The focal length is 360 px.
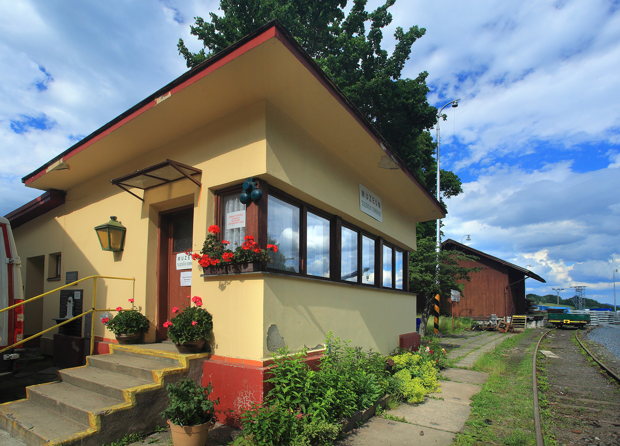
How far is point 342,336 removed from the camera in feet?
20.2

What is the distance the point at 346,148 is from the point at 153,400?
4.77 m

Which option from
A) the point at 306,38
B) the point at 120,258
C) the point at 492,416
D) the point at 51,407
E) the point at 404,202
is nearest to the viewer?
the point at 51,407

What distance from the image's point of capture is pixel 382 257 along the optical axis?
8.91 meters

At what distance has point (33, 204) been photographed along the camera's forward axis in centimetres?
859

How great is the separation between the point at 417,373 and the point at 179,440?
494 cm

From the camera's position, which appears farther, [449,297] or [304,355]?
[449,297]

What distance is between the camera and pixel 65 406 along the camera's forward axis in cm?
397

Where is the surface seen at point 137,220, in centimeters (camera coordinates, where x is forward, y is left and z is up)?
(625, 296, 4)

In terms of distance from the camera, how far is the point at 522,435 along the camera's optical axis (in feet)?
14.8

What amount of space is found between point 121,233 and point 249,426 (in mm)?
4343

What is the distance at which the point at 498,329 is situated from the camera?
23.9 m

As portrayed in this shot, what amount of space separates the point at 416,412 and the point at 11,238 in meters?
6.74

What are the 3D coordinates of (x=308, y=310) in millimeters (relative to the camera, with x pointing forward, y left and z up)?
(5250, 21, -1264)

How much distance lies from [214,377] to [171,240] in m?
2.62

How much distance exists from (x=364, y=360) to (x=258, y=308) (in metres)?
2.69

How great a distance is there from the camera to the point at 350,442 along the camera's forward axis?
13.6ft

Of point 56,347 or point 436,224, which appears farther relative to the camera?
point 436,224

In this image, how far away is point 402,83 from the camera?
1939 cm

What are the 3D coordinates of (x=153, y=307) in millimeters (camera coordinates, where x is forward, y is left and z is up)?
(5957, 2565, -1387)

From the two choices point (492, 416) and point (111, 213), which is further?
point (111, 213)

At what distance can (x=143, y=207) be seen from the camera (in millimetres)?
6172

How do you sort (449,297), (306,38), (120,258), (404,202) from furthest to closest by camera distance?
(449,297) > (306,38) > (404,202) > (120,258)
